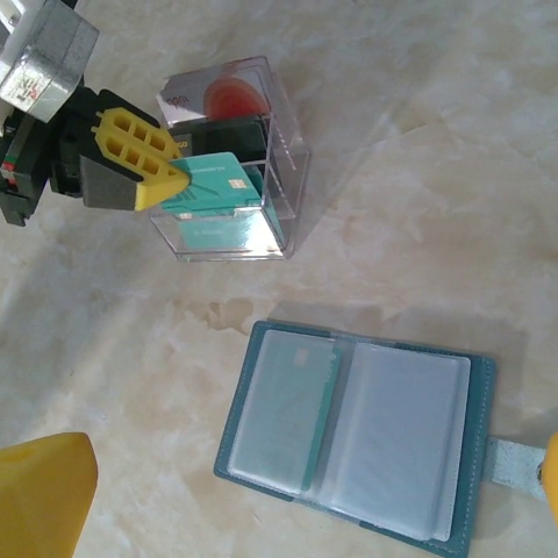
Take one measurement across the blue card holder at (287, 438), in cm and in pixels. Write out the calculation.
Real size ≈ 15.6 cm
Edge pixels: (230, 412), (483, 459)
Size in the image = √((483 - 230)² + (459 - 412)²) = 257 px
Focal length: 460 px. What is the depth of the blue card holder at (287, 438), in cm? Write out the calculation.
Depth = focal length · real size / size in the image = 460 · 15.6 / 257 = 27.9 cm
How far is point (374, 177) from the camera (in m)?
0.332
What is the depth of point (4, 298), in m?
0.453
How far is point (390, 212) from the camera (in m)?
0.316
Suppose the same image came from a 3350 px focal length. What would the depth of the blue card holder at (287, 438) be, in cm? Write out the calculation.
Depth = focal length · real size / size in the image = 3350 · 15.6 / 257 = 203.3 cm
